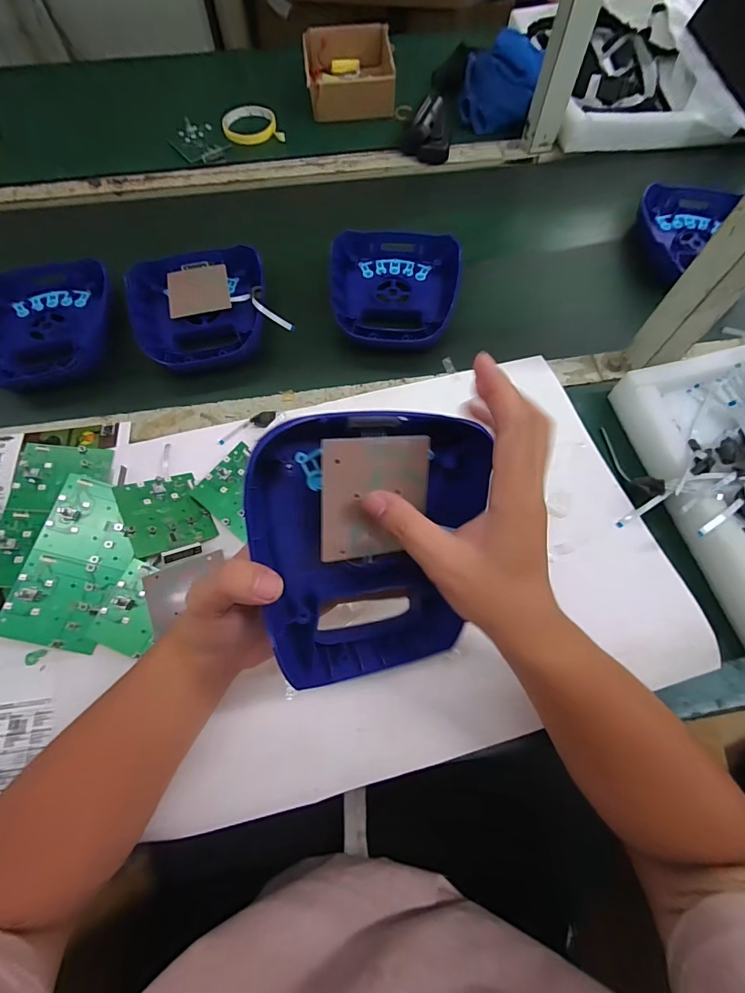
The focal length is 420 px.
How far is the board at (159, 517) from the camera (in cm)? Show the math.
Opposite edges: (127, 536), (208, 511)
Actual size ≈ 8.3 cm
Size in the image = √((208 − 127)² + (536 − 511)²) = 85 px
Depth = focal length × actual size ÷ size in the image = 420 × 8.3 ÷ 85 = 41.0 cm
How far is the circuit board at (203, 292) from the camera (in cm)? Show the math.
Opposite edges: (167, 296), (228, 285)
Actual size ≈ 8.0 cm
Size in the image = √((228 − 167)² + (296 − 285)²) = 62 px
Depth = focal length × actual size ÷ size in the image = 420 × 8.0 ÷ 62 = 54.2 cm
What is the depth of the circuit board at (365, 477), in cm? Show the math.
Opposite edges: (370, 437), (370, 558)
Actual size ≈ 8.0 cm
Size in the image = 558 − 437 = 121 px
Depth = focal length × actual size ÷ size in the image = 420 × 8.0 ÷ 121 = 27.8 cm
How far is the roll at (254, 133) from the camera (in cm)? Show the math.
Opposite edges: (223, 132), (284, 133)
Actual size ≈ 10.2 cm
Size in the image = √((284 − 223)² + (133 − 132)²) = 61 px
Depth = focal length × actual size ÷ size in the image = 420 × 10.2 ÷ 61 = 70.2 cm
